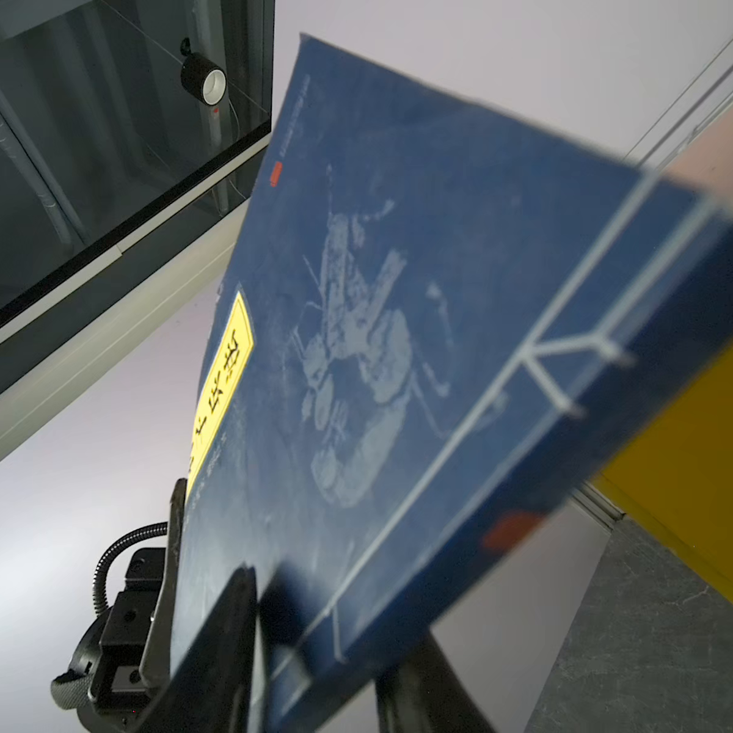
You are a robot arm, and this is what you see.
Operator: If a laser pointer's dot moved from the navy book near (484, 294) to the yellow label near (235, 347) on a screen displaying this picture, would it travel left or right?
Robot: left
Operator: Trimming a strip off just one side edge, which side, left or right, would you crop to cut out the yellow label near (235, 347) but keep the navy book near (484, 294)?
Robot: left
Operator: Towing the yellow label near (235, 347) and the navy book near (484, 294) away from the lens together, is the yellow label near (235, 347) the trailing one?
Robot: no
Operator: For a time-of-flight sensor at the lens, would the navy book near (484, 294) or the yellow label near (235, 347) return its echo later? Answer the navy book near (484, 294) or the yellow label near (235, 347).
Robot: the yellow label
